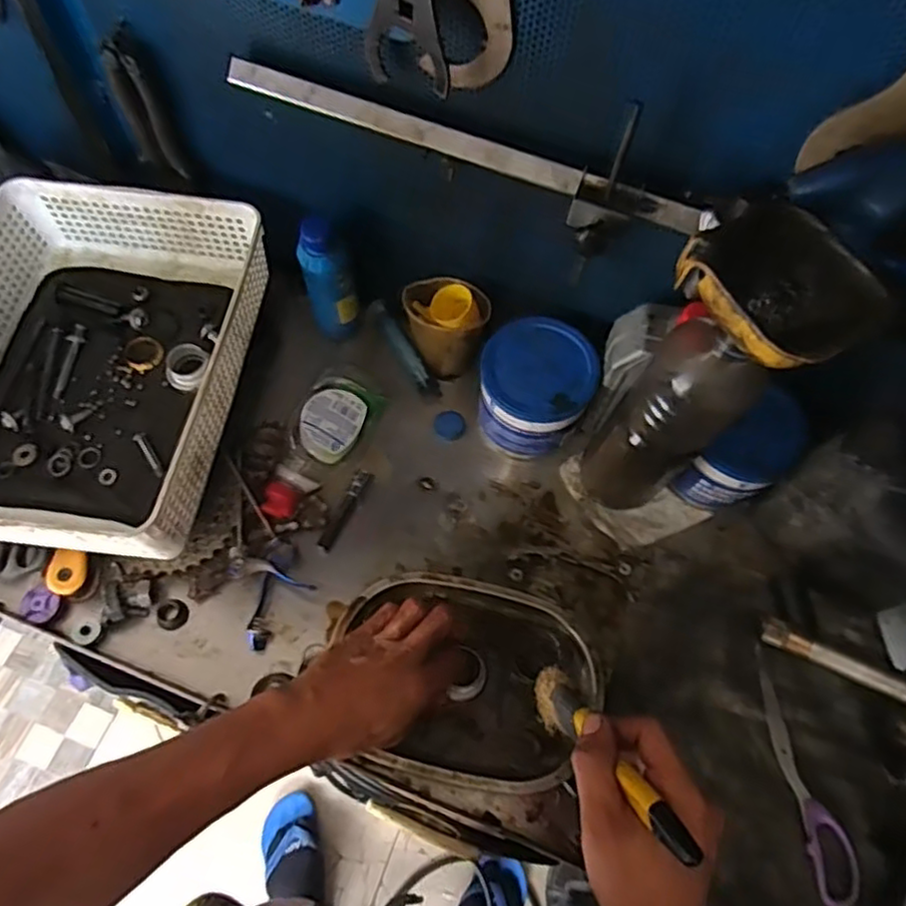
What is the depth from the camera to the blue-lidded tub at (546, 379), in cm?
63.7
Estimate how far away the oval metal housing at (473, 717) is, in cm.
55.4
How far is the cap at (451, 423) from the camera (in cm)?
67.7
